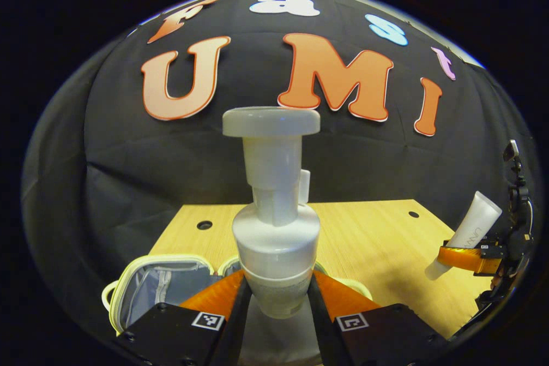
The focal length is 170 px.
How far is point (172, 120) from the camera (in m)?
0.422
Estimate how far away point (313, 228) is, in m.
0.088
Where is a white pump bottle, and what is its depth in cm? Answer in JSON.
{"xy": [277, 222], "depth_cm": 8.7}
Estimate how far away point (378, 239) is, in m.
0.528
